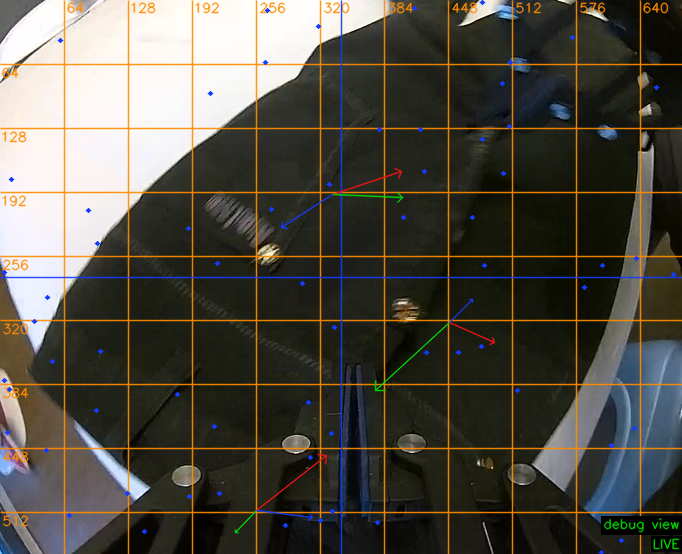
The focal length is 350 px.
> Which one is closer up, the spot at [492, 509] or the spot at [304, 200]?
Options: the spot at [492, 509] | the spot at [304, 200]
the spot at [492, 509]
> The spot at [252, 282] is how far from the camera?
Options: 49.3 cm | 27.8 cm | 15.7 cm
15.7 cm
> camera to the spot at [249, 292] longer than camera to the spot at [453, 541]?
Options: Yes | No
Yes
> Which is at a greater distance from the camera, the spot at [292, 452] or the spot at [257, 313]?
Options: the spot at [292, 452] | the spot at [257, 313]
the spot at [257, 313]
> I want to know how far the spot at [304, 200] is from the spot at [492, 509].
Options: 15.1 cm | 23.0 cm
15.1 cm
